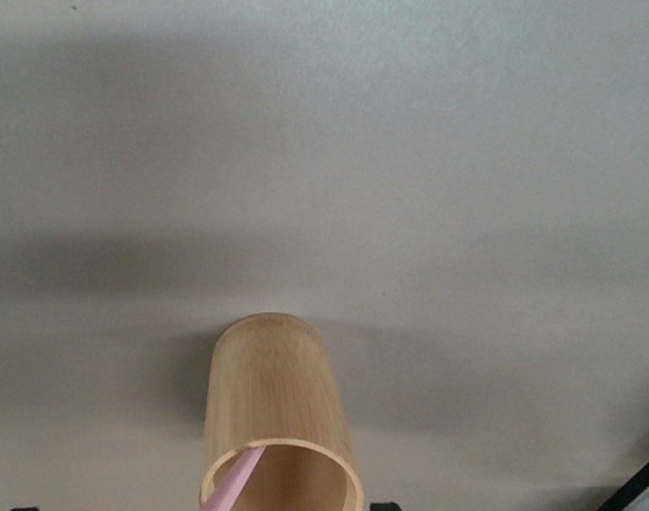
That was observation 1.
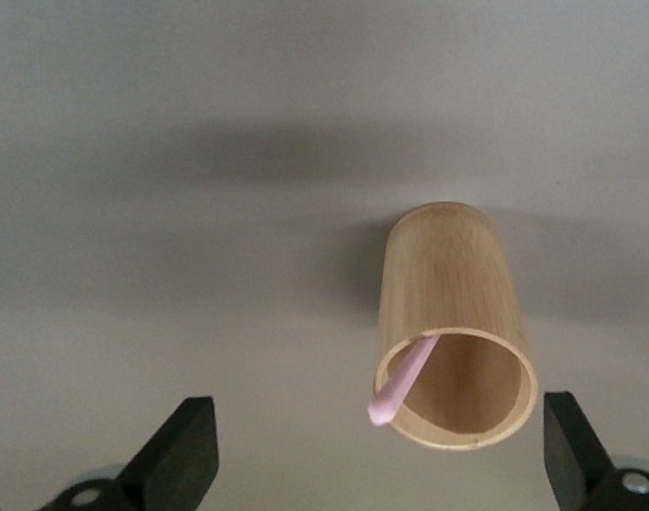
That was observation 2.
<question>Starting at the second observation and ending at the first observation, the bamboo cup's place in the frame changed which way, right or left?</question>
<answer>left</answer>
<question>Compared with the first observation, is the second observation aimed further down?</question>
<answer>yes</answer>
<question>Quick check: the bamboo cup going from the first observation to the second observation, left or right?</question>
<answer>right</answer>
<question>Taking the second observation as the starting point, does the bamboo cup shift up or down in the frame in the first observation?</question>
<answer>down</answer>
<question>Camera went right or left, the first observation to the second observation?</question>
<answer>left</answer>
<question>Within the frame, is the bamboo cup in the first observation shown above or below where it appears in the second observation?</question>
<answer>below</answer>
